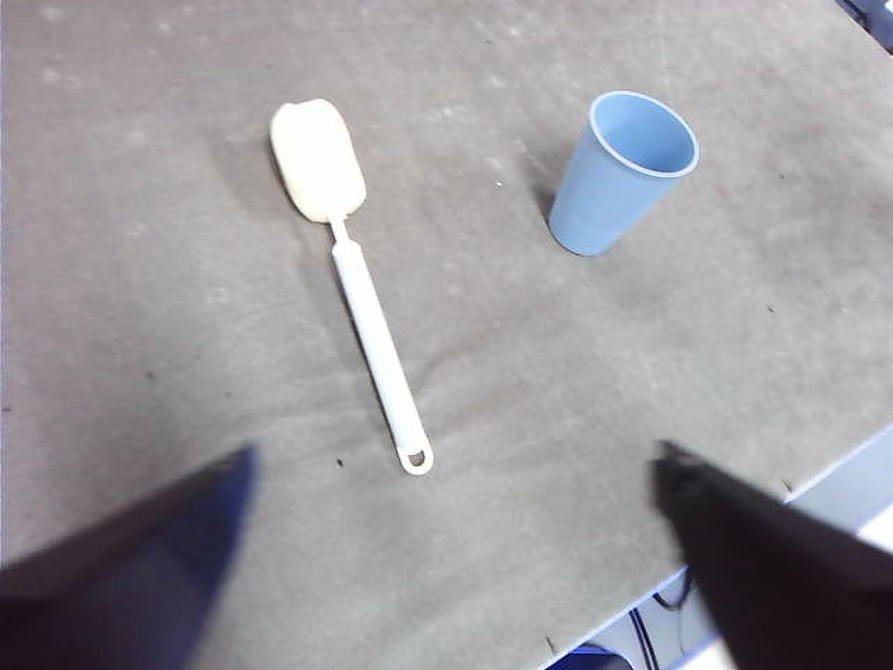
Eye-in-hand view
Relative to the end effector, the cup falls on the right.
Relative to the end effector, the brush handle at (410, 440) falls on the left.
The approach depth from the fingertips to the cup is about 0.377m.
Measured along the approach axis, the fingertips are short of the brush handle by 0.223m.
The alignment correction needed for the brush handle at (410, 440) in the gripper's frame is 0.028m left and 0.122m down.
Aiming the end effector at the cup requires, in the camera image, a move up.
